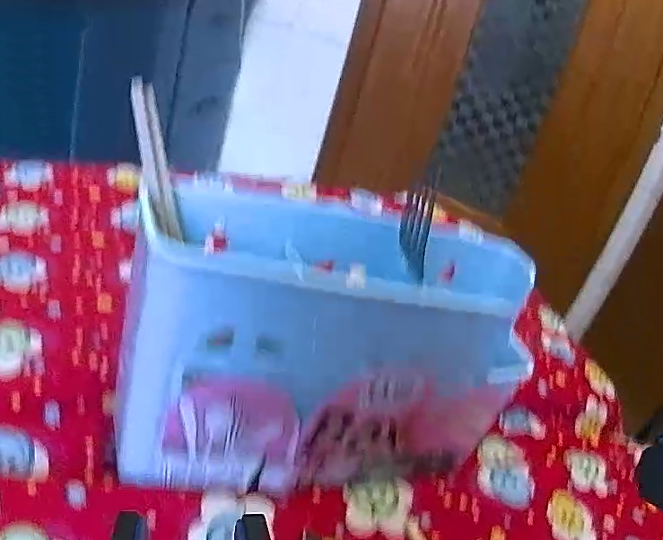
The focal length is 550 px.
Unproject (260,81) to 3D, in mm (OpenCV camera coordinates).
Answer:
(-179, -553, 1547)

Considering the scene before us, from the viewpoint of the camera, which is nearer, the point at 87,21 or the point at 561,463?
the point at 561,463

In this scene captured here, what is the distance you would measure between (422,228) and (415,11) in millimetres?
1319

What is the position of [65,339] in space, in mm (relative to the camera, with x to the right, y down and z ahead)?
(-138, 33, 264)

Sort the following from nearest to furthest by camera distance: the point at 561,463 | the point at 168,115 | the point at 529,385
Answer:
the point at 561,463
the point at 529,385
the point at 168,115

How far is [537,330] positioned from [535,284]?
122.4 centimetres

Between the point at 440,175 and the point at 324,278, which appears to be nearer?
the point at 324,278

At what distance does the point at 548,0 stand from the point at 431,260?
4.410 ft

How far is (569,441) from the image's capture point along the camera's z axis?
35.8 centimetres

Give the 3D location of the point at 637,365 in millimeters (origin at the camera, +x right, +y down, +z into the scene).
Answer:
(802, 192, 1263)

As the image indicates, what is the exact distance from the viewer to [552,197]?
1487mm

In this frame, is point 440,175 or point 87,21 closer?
point 87,21

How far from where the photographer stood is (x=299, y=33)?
1.468 m

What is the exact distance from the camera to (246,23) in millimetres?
1482

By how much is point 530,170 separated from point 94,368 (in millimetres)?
1438

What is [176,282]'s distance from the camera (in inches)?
6.64

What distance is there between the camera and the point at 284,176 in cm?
166.2

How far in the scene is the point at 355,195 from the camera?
563mm

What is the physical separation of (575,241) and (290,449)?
1.501m

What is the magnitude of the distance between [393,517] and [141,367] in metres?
0.137

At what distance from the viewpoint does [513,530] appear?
255 millimetres

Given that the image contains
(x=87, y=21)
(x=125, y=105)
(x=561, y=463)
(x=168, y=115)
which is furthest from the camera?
(x=168, y=115)

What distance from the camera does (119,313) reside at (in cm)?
29.7
